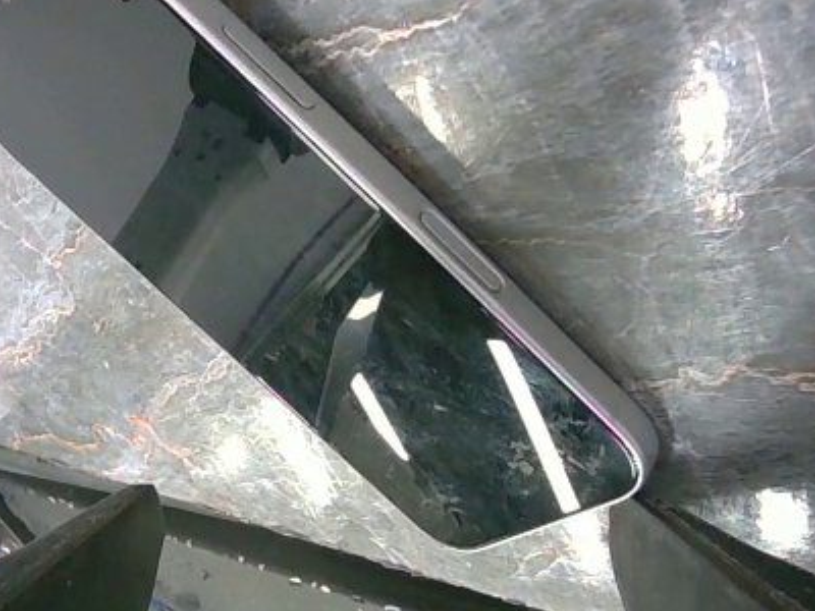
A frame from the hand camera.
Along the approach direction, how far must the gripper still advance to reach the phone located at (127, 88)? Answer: The phone located at (127, 88): 2.1 inches.
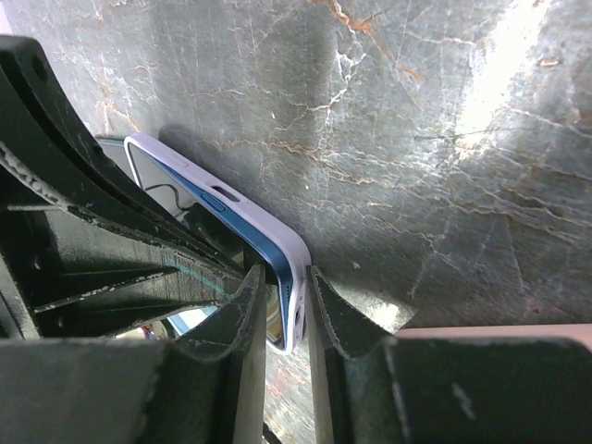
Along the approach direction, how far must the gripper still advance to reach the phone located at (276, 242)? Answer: The phone located at (276, 242): 0.3 inches.
